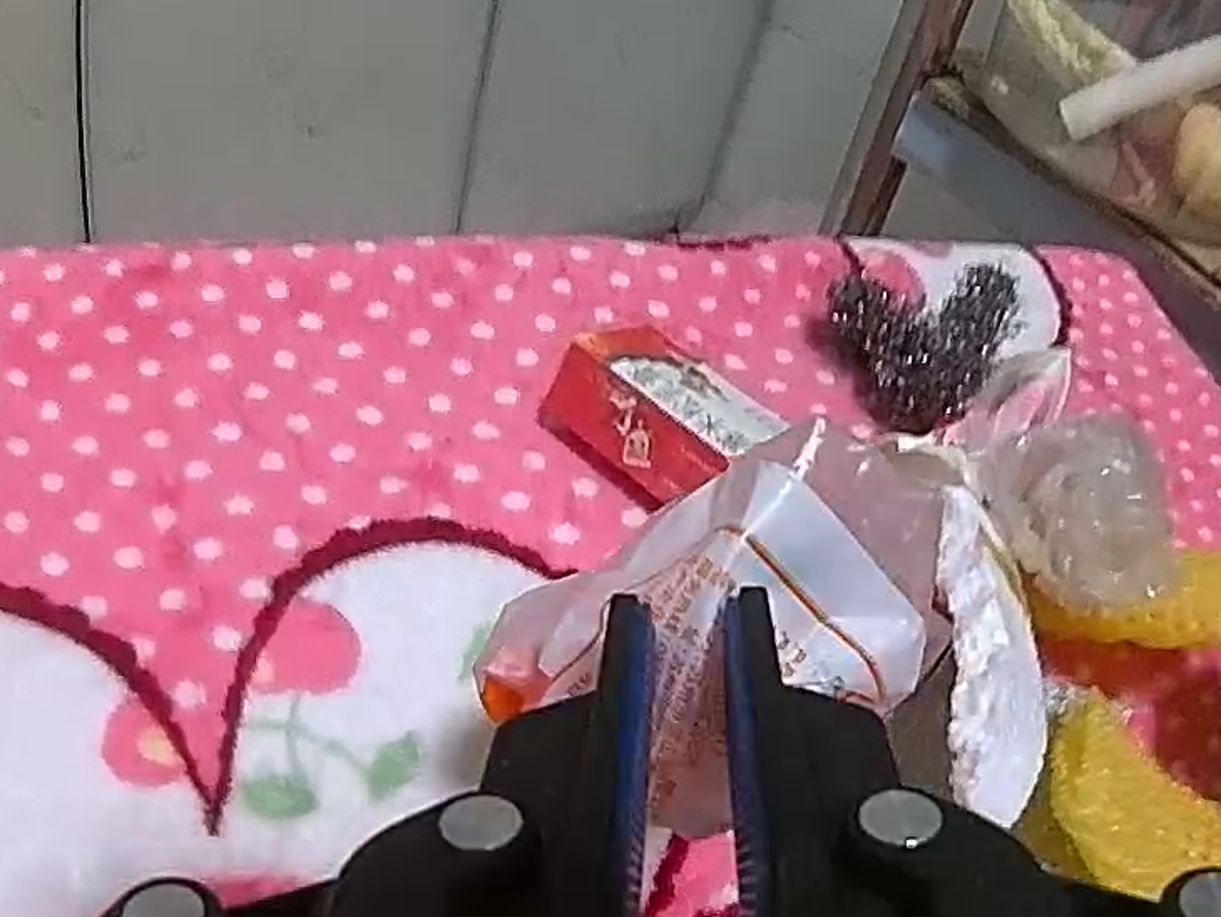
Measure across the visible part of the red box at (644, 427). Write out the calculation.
Physical span ≈ 4.5 cm
Edge pixels: (607, 478), (696, 360)
Apparent span = √((696 − 607)² + (478 − 360)²) = 148 px
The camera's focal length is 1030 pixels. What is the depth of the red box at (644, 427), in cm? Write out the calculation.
Distance from the camera = focal length × physical span ÷ apparent span = 1030 × 4.5 ÷ 148 = 31.3 cm
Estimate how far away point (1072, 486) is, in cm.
25.2
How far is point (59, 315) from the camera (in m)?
0.274
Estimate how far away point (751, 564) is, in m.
0.130
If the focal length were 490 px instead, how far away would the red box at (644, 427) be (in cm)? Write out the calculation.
Distance from the camera = focal length × physical span ÷ apparent span = 490 × 4.5 ÷ 148 = 14.9 cm
